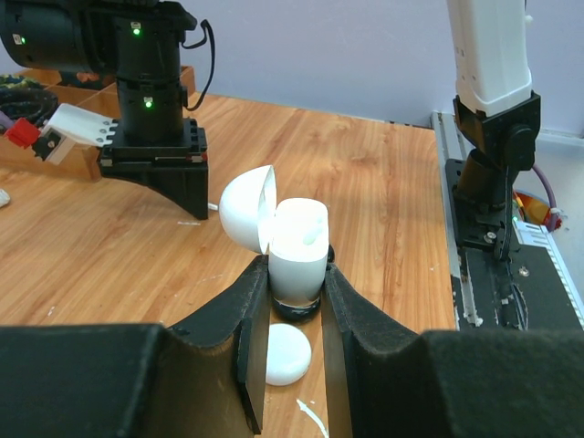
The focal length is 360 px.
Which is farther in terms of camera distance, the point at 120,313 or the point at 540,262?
the point at 540,262

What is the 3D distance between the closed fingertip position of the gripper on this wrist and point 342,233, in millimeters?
271

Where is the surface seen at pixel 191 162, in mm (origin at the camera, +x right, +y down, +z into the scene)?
(-106, -59, 355)

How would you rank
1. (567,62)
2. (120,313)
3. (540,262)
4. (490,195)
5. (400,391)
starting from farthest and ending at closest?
(567,62)
(490,195)
(540,262)
(120,313)
(400,391)

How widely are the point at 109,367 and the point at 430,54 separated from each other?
2.502ft

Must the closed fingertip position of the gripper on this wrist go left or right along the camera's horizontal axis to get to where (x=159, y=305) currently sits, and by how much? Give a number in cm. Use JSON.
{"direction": "left", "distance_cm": 12.5}

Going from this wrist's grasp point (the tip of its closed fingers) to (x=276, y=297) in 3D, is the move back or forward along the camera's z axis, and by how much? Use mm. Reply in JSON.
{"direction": "back", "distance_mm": 23}

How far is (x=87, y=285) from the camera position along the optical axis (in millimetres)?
333

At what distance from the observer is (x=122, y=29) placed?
0.915 ft

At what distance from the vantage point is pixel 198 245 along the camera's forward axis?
38.4 centimetres

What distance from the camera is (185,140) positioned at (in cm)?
35.0

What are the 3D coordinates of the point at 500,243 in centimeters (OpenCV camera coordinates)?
(23.2, 2.4, 40.4)

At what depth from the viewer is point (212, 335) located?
2.81 inches

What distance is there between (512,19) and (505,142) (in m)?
0.118

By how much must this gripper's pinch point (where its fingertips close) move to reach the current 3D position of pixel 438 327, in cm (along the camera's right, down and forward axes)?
(12.9, 7.7, 17.4)

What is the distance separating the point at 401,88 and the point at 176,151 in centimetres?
53.7

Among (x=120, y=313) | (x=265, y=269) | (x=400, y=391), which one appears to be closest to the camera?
(x=400, y=391)

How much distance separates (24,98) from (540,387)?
0.635 m

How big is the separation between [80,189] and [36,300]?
0.176 m

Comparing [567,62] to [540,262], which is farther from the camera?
[567,62]

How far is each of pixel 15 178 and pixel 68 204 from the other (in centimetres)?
10.4

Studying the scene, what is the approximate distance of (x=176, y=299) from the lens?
1.075 ft

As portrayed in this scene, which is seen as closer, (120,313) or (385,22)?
(120,313)

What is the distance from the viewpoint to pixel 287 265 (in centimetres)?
11.4

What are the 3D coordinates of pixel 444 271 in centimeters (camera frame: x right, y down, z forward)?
(15.7, 5.3, 37.9)

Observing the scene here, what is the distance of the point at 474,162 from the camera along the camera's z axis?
43.6 centimetres

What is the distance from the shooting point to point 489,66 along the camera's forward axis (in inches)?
13.28
